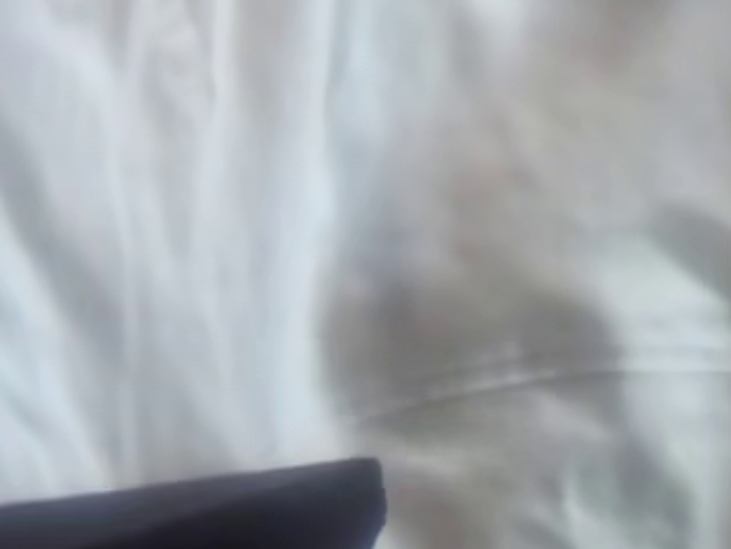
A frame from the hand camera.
**Question:** Given pixel (297, 29) and pixel (416, 538), return the one closer to the camera.
**Answer:** pixel (416, 538)

**Question:** Straight-line distance, pixel (92, 374) to pixel (351, 346)?
**Answer:** about 116 mm

**Question:** Length of the straight line joining pixel (176, 342) and pixel (449, 52)?
**Answer:** about 105 mm

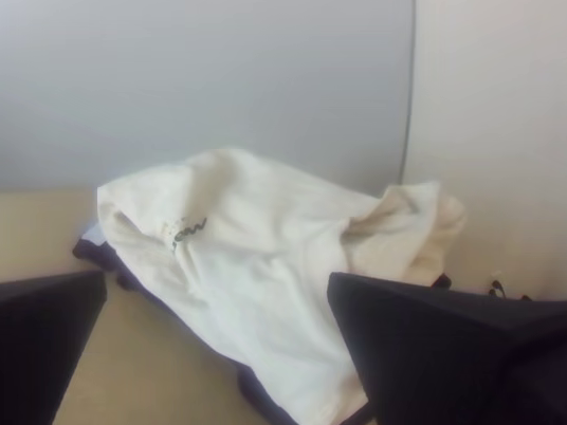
**Question:** Given pixel (52, 191) and pixel (214, 11), return the one closer to the camera.
**Answer:** pixel (52, 191)

**Question:** Straight-line distance, pixel (43, 224) to pixel (518, 184)?
**Answer:** about 1271 mm

**Question:** Length of the straight line joining pixel (262, 86) and pixel (271, 403)?
**Answer:** about 614 mm

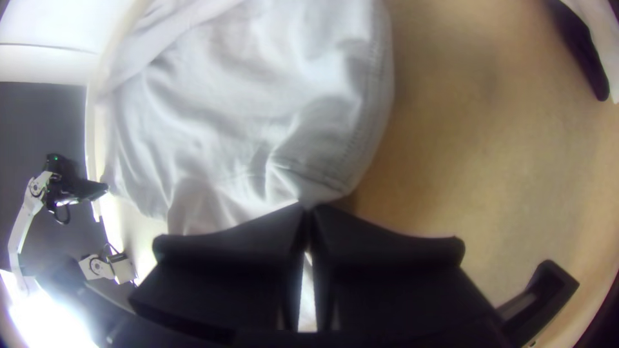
**Question:** Given pixel (203, 105) and pixel (464, 38), return the one closer to the camera.
**Answer:** pixel (464, 38)

**Question:** Straight-line distance, pixel (353, 58) to pixel (397, 125)?
**Answer:** about 44 mm

**Question:** Length of the straight line joining pixel (376, 217) and pixel (485, 226)?
**Answer:** about 71 mm

